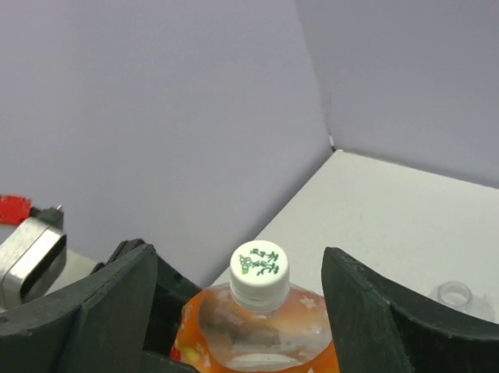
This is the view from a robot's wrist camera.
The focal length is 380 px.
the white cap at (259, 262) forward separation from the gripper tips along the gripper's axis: 1.8 centimeters
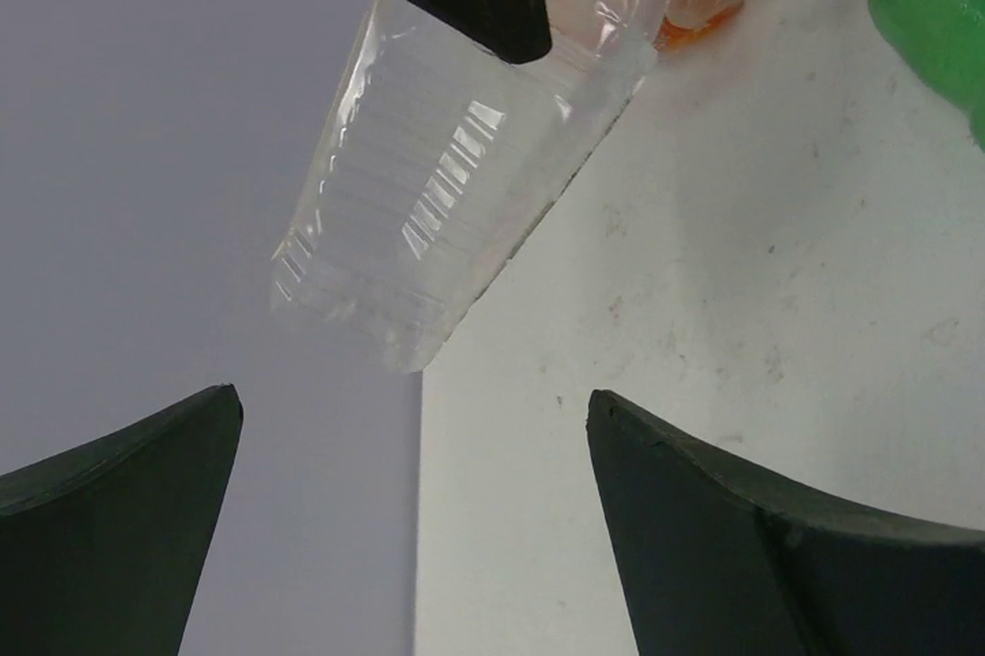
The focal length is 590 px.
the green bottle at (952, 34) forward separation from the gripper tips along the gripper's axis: 15.9 centimeters
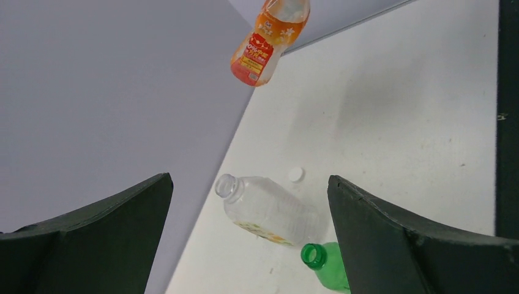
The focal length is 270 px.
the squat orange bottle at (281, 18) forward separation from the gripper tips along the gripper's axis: 26.1 centimeters
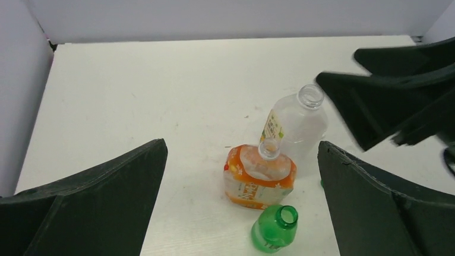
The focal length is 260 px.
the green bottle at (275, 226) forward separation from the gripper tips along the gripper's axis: 2.5 centimeters
